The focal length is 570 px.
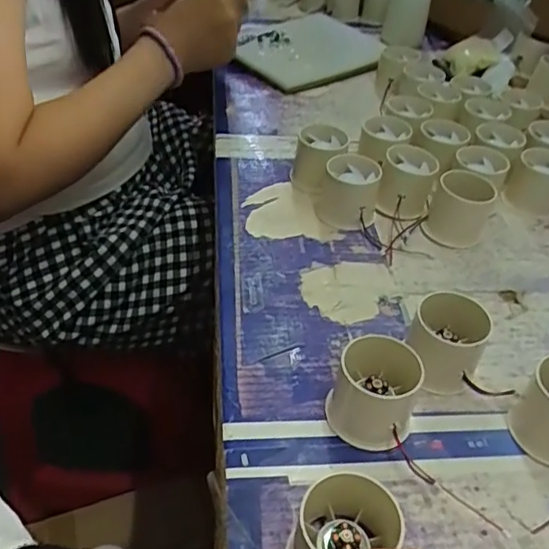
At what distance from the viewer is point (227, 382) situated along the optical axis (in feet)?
1.30

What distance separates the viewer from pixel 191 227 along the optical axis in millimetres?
673

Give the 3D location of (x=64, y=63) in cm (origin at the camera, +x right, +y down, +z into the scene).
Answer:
(-21.4, -21.6, 58.6)

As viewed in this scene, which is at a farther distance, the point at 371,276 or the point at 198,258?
the point at 198,258

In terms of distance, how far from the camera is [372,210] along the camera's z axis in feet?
1.78

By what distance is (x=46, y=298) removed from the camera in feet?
2.03

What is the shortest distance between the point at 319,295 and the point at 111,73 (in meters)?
0.31

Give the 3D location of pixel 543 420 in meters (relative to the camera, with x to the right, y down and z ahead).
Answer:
(0.172, 0.094, 0.367)

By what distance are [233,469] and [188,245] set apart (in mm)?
358

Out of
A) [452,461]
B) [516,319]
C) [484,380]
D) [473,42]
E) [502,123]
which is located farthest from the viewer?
[473,42]

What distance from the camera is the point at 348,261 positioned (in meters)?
0.50

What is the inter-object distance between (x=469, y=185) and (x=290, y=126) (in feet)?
0.82

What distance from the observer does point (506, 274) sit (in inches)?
19.72

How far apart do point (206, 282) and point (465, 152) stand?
310 mm

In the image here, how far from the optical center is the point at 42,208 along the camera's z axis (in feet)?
1.99

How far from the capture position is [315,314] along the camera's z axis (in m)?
0.45

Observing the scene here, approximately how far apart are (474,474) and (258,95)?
537 mm

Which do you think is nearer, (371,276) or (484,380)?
(484,380)

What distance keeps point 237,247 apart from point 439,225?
0.612 feet

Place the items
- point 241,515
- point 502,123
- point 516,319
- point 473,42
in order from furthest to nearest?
point 473,42 > point 502,123 > point 516,319 > point 241,515

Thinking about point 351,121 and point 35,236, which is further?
point 351,121

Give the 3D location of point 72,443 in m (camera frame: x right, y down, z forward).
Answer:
(-0.319, 0.267, 0.908)

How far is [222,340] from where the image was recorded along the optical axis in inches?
16.60
